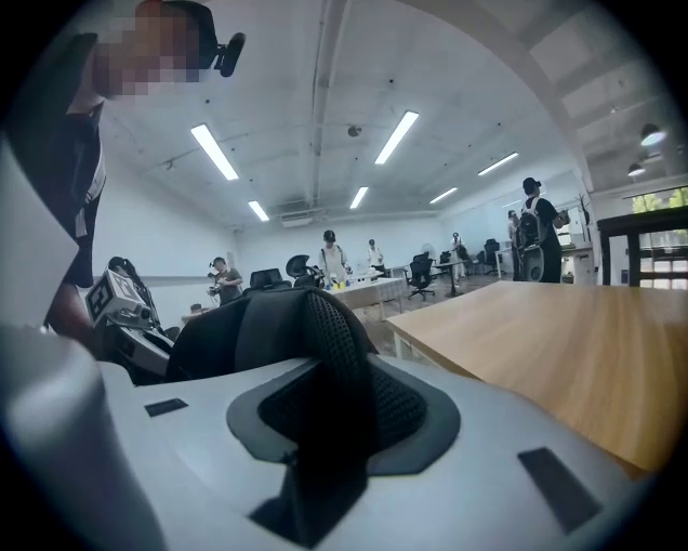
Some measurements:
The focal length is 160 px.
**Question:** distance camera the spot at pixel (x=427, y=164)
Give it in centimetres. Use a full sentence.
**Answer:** From the lens, the spot at pixel (x=427, y=164) is about 393 centimetres away.

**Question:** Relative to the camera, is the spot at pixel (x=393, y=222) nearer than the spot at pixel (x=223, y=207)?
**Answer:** nope

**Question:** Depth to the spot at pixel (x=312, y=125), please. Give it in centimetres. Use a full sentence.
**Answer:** The z-distance from the camera to the spot at pixel (x=312, y=125) is 206 centimetres.

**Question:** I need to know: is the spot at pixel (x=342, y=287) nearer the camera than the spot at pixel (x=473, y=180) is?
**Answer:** yep

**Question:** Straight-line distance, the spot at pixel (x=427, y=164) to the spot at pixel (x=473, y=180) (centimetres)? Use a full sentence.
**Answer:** The straight-line distance between the spot at pixel (x=427, y=164) and the spot at pixel (x=473, y=180) is 187 centimetres.

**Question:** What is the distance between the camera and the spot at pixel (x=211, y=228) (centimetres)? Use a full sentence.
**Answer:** From where the picture was taken, the spot at pixel (x=211, y=228) is about 373 centimetres away.

